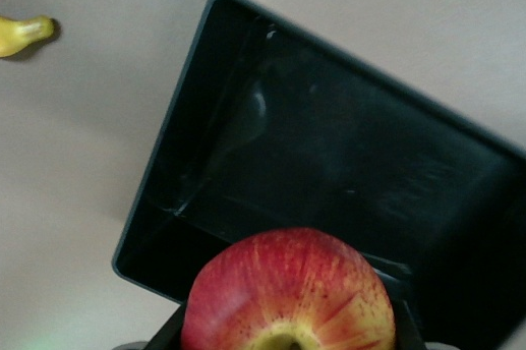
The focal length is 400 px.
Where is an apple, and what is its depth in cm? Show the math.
Position in the image: (290, 333)
Edges: (183, 323), (394, 323)
Apparent size = 394 - 183 = 211 px
Physical size ~ 6.6 cm
Depth = focal length * physical size / apparent size = 400 * 6.6 / 211 = 12.5 cm
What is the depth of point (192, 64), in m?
0.266
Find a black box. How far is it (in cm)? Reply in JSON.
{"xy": [398, 165], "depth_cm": 38.0}
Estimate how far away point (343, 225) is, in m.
0.407
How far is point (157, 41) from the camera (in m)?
0.356
